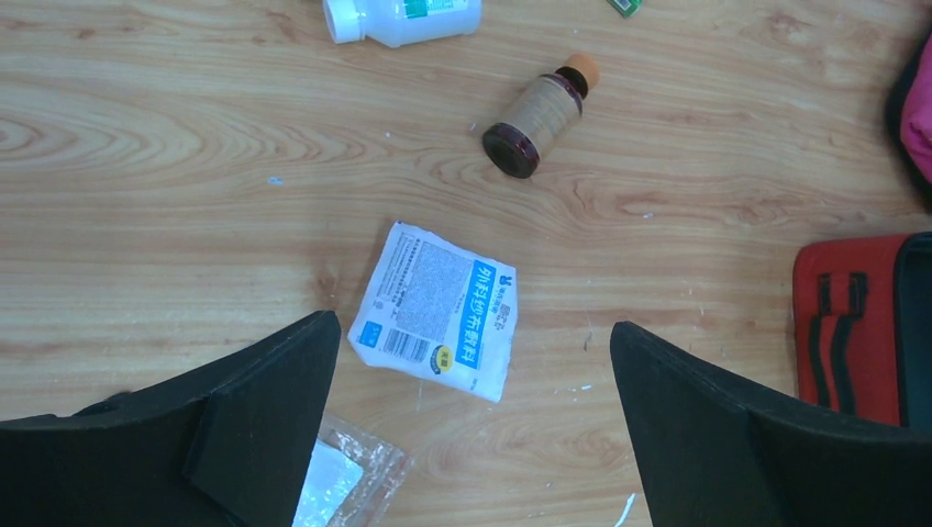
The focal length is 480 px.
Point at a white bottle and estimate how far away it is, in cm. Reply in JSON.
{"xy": [399, 22], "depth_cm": 30.5}
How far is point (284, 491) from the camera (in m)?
0.110
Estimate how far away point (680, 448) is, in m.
0.097
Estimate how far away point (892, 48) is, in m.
0.505
